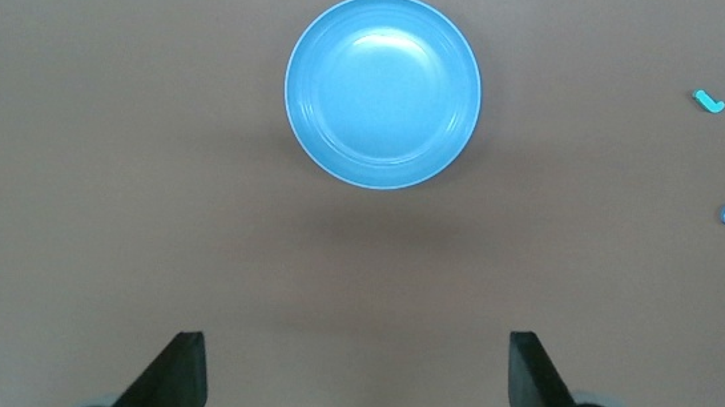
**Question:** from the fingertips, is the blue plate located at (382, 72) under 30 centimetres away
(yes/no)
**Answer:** no

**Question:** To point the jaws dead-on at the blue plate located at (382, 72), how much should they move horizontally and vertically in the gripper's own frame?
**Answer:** right: 0.1 centimetres; up: 10.7 centimetres

